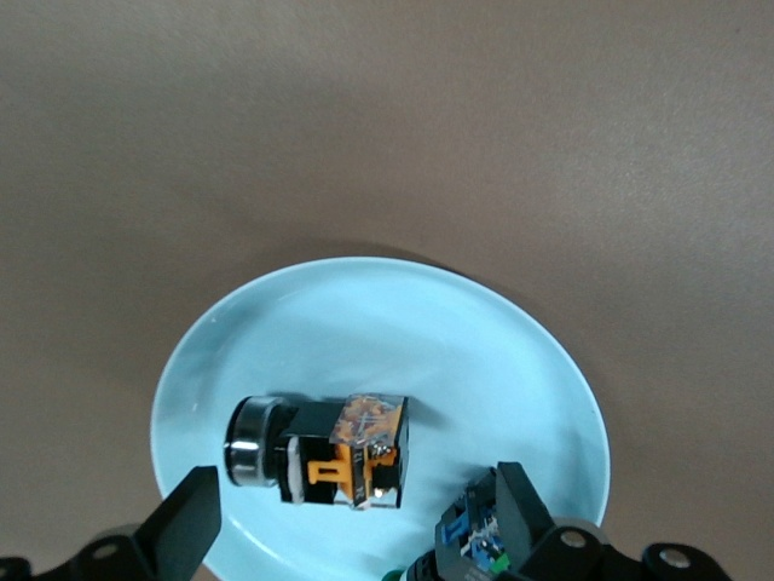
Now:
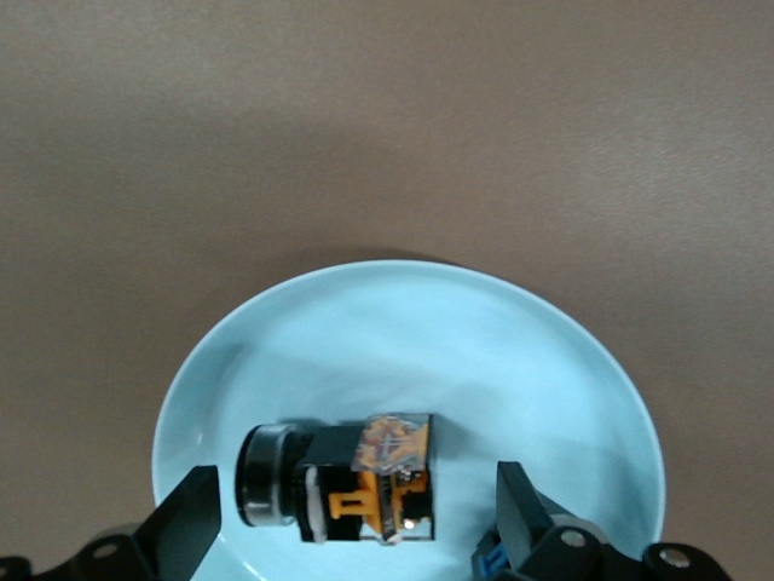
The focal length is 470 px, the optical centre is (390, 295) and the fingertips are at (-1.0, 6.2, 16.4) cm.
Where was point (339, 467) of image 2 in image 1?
[319, 438]
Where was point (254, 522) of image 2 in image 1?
[240, 482]
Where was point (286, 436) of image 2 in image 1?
[273, 407]
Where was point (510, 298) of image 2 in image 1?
[485, 298]
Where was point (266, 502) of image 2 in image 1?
[252, 466]
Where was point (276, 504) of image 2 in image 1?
[260, 467]
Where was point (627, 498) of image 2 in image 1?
[578, 483]
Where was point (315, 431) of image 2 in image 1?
[299, 405]
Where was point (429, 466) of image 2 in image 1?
[399, 443]
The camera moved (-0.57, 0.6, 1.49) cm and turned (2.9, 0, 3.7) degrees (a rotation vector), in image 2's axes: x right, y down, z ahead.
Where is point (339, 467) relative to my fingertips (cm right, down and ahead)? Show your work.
Match in image 1: (319, 438)
Lens distortion: small, but the shift is too small to rely on once the turn is undone
Depth by eye ≈ 14.7 cm
Right of the camera = (x − centre x) × depth / focal length = (339 − 390) × 14.7 / 470 = -1.6 cm
Down from the camera = (y − centre y) × depth / focal length = (467 − 295) × 14.7 / 470 = 5.4 cm
Offset = (right, down, depth) − fingertips = (-1.6, 5.4, 14.7) − (-1.0, 6.2, 16.4) = (-0.6, -0.8, -1.7) cm
Between the fingers? maybe
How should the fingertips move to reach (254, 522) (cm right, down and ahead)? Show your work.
Match in image 1: (240, 482)
Lens distortion: small
Without the rotation = (240, 482) rotated by (-2.9, 0, -3.7) degrees = (250, 520)
Disparity in x = 250 − 254 = -4 px, too small to triangulate
Depth by eye ≈ 15.5 cm
Right of the camera = (x − centre x) × depth / focal length = (254 − 390) × 15.5 / 470 = -4.5 cm
Down from the camera = (y − centre y) × depth / focal length = (522 − 295) × 15.5 / 470 = 7.5 cm
Offset = (right, down, depth) − fingertips = (-4.5, 7.5, 15.5) − (-1.0, 6.2, 16.4) = (-3.5, 1.3, -0.9) cm
Between the fingers? maybe
